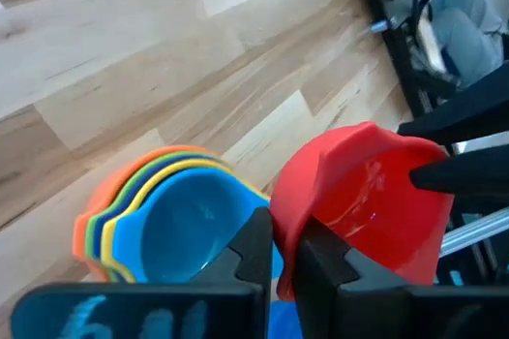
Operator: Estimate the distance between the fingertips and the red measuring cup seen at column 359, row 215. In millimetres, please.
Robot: 37 mm
